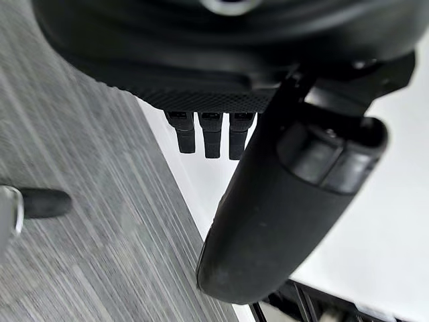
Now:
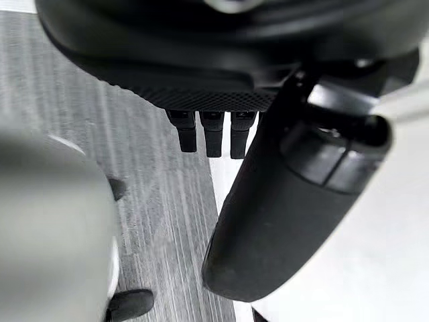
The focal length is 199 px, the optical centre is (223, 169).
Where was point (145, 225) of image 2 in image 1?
[108, 215]
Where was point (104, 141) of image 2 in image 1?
[28, 139]
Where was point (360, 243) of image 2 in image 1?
hidden
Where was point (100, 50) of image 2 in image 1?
on the gripper
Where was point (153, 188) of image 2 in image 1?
[104, 177]
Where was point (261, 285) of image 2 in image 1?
on the gripper
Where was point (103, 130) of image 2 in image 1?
[23, 127]
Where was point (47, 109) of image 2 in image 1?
out of view
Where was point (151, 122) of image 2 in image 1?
[78, 107]
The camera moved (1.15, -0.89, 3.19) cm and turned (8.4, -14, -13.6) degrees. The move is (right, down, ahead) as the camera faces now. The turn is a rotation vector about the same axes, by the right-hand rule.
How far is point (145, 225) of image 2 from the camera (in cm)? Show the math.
Match in image 1: (108, 215)
Lens distortion: small
Without the rotation = (108, 215) rotated by (-8.4, 14, 13.6) degrees = (153, 219)
Parallax in x = 153 − 145 = 8 px, too small to triangulate
Estimated depth ≈ 56.9 cm
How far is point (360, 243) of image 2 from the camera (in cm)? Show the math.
Match in image 1: hidden, so can't triangulate
Estimated depth ≈ 24.9 cm
